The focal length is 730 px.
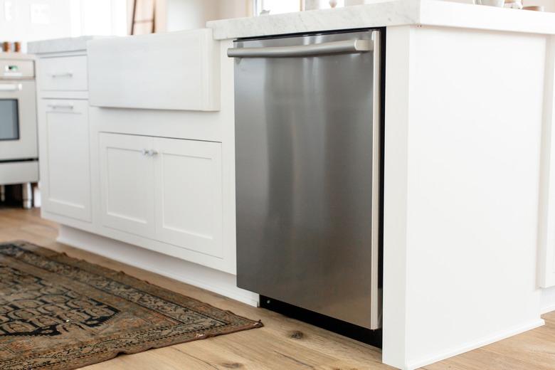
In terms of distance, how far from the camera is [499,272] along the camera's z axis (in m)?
2.16

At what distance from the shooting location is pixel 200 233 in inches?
105

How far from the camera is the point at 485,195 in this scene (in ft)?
6.84

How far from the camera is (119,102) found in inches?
117

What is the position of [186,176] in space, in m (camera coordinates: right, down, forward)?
(-0.34, -0.03, 2.70)

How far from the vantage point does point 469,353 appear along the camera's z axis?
2.06 m

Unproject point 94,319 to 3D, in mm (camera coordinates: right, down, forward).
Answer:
(-588, 432, 2346)

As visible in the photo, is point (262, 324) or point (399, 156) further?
point (262, 324)

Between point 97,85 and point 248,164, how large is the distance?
108 cm

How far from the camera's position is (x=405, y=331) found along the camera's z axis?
1.91 m

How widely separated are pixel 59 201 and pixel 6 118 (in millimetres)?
1312

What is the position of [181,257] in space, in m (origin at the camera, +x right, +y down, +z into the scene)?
(-0.36, 0.28, 2.77)

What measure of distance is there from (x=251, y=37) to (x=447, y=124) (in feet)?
2.39

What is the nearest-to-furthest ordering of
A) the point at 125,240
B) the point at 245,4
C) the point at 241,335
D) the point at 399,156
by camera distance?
the point at 399,156
the point at 241,335
the point at 125,240
the point at 245,4

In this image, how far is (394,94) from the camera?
1865 millimetres

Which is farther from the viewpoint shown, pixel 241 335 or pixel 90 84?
pixel 90 84

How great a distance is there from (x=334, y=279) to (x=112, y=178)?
4.59 ft

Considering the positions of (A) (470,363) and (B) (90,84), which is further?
(B) (90,84)

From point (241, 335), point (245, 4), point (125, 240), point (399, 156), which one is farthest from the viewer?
point (245, 4)

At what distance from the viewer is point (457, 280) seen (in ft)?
6.66

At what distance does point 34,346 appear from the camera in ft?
6.86

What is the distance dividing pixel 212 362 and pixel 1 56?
318 centimetres

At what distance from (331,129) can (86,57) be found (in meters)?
1.59
